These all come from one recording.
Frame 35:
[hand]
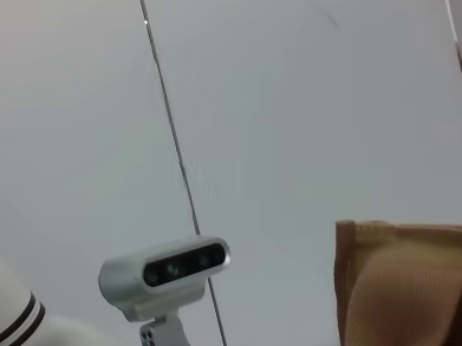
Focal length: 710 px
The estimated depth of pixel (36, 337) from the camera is 22 inches.
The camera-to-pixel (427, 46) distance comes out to 40 inches.
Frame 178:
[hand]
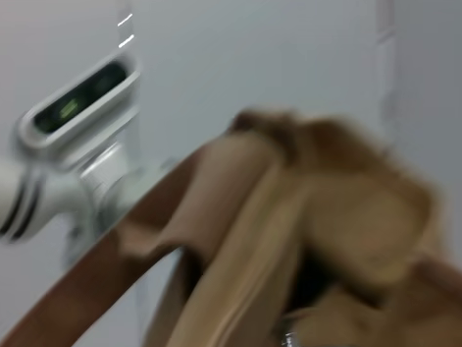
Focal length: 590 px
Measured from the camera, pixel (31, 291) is 35 inches away.
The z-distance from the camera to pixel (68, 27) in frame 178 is 33 inches.
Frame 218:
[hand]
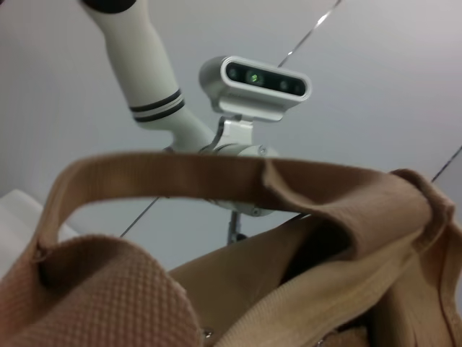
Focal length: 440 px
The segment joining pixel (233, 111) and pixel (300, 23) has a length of 22 inches.
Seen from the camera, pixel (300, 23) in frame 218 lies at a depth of 34 inches.
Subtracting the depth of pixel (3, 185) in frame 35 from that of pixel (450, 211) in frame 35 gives 6 inches.
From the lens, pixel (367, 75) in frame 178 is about 39 inches away.
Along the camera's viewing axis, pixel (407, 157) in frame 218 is 38 inches out.
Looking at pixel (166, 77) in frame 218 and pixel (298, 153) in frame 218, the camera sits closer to pixel (166, 77) in frame 218.
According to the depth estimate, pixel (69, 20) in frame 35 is 36 inches from the camera.
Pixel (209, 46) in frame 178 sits 36 inches from the camera.
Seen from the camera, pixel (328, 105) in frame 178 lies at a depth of 38 inches.
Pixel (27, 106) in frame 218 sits 32 inches from the camera.
